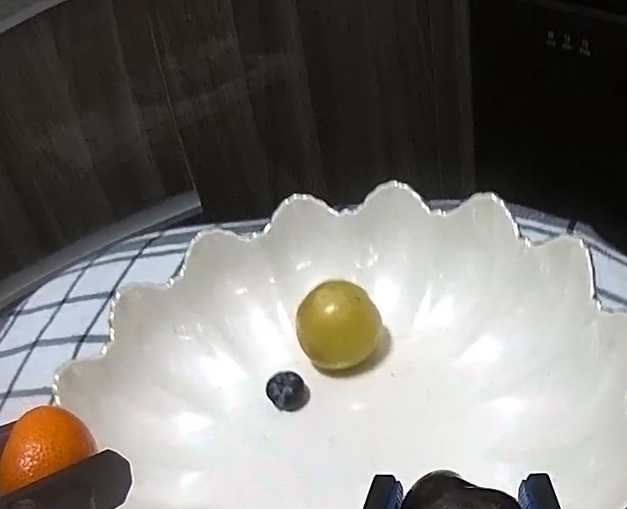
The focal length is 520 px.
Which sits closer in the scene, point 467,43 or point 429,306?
point 429,306

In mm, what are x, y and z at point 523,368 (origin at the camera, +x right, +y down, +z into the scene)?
(106, 57, 241)

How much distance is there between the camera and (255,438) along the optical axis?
0.878 feet

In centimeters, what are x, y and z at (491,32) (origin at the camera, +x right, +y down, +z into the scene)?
(20.9, -29.9, 60.3)

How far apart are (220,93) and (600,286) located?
528mm

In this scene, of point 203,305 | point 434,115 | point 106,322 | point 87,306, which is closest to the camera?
point 203,305

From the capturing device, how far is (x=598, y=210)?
1.684 feet

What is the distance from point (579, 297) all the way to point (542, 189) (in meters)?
0.438

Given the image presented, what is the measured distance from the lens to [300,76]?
672 millimetres

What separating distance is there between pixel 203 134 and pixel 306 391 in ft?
1.590

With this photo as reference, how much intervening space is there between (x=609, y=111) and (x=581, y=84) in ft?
0.153

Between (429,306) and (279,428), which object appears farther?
(429,306)

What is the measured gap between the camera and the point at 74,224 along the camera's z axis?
67.3cm

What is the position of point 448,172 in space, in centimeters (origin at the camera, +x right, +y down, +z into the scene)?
(21.1, -13.5, 80.9)

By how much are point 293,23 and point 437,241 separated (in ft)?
1.496

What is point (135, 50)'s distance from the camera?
0.590 meters

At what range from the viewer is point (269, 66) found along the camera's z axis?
0.652 m

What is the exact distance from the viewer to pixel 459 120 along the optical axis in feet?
2.460

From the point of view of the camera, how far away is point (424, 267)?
0.999ft

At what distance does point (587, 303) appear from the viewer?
8.40 inches

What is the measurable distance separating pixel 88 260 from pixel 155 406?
28.2 cm

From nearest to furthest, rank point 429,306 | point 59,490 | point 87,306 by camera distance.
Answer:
point 59,490 → point 429,306 → point 87,306

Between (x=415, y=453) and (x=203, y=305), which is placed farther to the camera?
(x=203, y=305)
